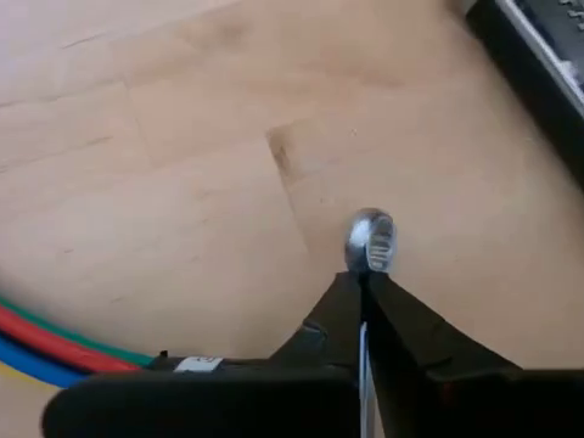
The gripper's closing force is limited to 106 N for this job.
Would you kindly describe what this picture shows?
A close view from a gripper shows its black fingers around a shiny metal tool over a pale wooden surface, with coloured cables at the left and a dark device at the top right.
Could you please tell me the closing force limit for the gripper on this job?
The gripper's closing force limit is 106 N.
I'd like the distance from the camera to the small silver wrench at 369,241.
11 cm.
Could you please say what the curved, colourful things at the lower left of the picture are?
Coloured cables or tubes
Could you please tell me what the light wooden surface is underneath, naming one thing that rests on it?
The shiny metal tool is on the light wooden surface.
